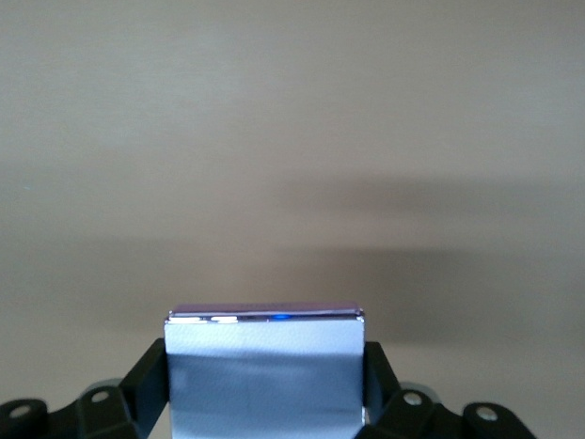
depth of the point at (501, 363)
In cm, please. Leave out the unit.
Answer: 34.5
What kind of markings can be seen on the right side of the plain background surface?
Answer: There are soft, dark horizontal bands that look like shadows or reflections.
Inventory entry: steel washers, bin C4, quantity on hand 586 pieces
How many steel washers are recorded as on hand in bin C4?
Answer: There are 586 pieces on hand in bin C4.
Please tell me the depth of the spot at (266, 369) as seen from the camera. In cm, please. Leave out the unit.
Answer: 13.5
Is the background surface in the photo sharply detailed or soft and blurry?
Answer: Soft and blurry
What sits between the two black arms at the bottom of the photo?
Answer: A boxy, pale blue-silver object with a shiny top edge sits between them.
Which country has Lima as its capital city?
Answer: Peru
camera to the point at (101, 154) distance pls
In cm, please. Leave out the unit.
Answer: 31.9
